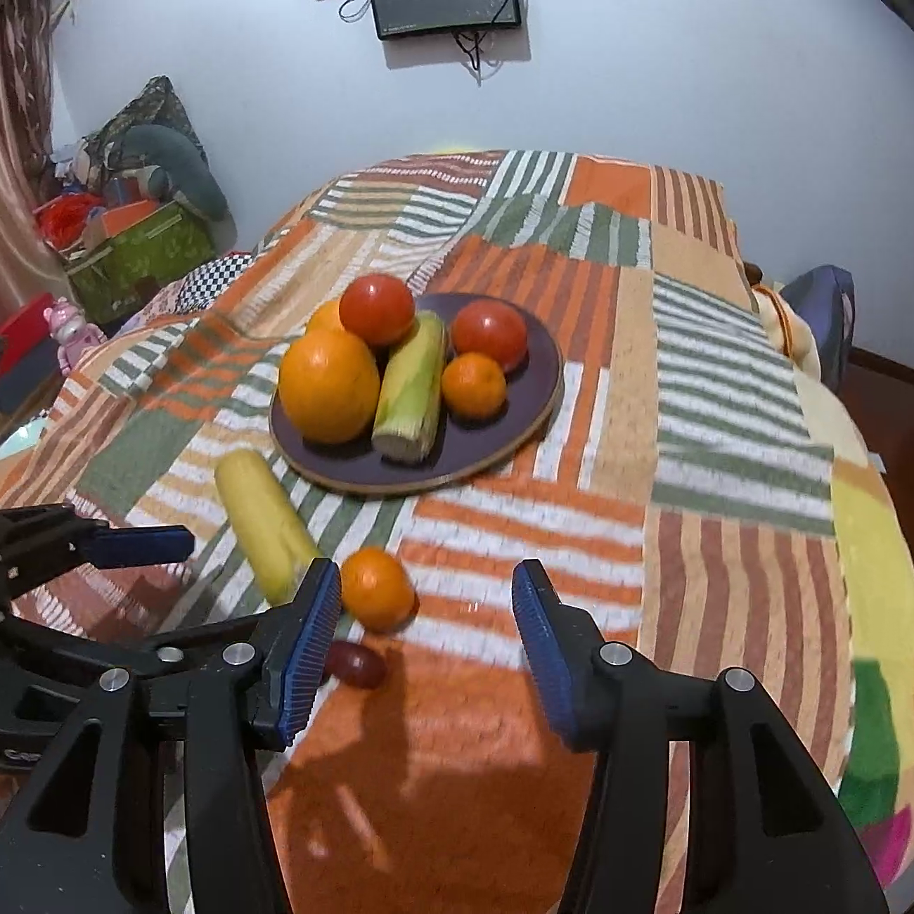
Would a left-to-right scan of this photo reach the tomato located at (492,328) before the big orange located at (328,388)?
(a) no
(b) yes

(a) no

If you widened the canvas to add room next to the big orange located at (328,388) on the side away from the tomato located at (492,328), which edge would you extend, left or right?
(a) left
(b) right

(a) left

